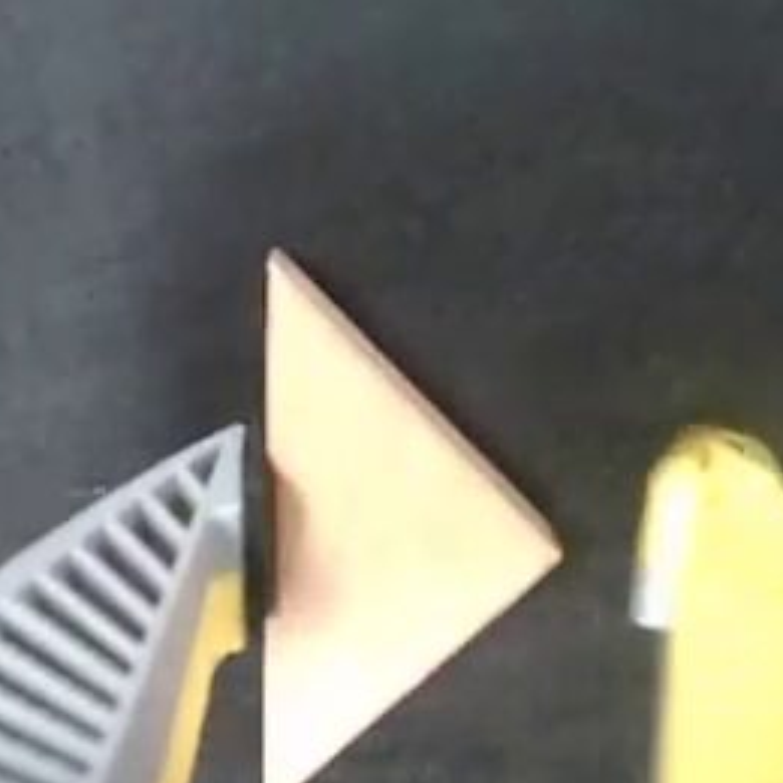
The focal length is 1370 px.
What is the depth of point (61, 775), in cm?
8.5
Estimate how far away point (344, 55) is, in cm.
10.2
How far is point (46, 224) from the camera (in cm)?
10.6
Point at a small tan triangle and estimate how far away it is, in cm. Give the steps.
Location: (365, 540)
Endpoints: (276, 530), (553, 532)
Span in the image = √((553 − 276)² + (532 − 530)²) = 277 px
Actual span ≈ 2.3 cm
Distance = focal length × actual span ÷ span in the image = 1370 × 2.3 ÷ 277 = 11.4 cm
